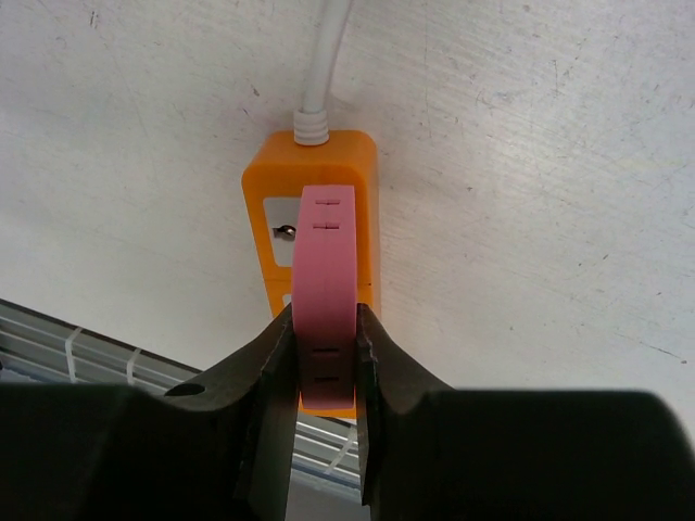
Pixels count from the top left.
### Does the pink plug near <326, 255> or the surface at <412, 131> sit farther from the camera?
The surface at <412, 131>

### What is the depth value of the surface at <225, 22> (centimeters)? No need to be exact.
About 16 centimeters

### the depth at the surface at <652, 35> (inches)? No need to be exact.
About 5 inches

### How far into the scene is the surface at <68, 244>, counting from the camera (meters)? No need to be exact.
About 0.24 meters

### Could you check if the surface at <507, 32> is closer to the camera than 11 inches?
Yes

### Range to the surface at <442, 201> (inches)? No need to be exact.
About 7 inches

